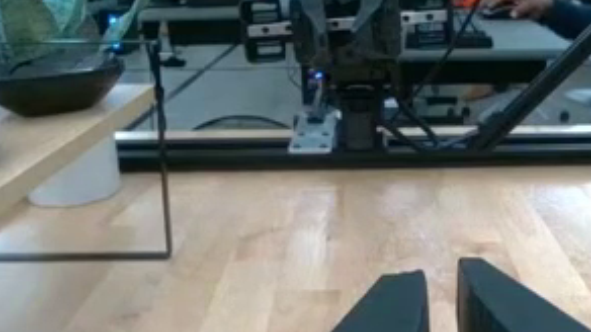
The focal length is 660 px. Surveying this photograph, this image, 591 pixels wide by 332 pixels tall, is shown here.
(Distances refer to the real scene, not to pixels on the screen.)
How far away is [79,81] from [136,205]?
0.918ft

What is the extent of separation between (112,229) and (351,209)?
226mm

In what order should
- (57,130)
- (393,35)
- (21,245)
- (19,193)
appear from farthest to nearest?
(21,245)
(393,35)
(57,130)
(19,193)

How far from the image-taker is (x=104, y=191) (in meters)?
0.71

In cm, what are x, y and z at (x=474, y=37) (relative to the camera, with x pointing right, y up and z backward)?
(31.2, 22.4, -111.3)

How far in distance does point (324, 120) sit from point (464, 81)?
37.8 centimetres

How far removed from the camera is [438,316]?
1.479ft

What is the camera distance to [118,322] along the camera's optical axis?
47.9 cm

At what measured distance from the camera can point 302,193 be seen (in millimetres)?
702

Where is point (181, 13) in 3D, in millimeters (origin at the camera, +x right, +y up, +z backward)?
(-188, 257, -1131)

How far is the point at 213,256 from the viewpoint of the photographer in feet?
1.87

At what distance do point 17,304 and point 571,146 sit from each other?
1.932 feet

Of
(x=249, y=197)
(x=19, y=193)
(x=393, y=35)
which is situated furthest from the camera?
(x=249, y=197)

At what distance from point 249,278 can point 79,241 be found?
179 mm

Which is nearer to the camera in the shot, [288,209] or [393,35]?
[393,35]

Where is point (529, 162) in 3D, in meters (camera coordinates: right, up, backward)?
(0.271, 0.004, -0.734)

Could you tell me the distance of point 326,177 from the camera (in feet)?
2.45

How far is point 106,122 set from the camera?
42.7 centimetres

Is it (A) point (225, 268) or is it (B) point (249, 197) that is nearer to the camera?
(A) point (225, 268)

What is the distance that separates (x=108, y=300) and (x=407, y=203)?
29.6cm

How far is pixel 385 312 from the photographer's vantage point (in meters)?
0.08

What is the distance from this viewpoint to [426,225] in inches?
23.62

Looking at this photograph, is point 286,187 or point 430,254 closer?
point 430,254
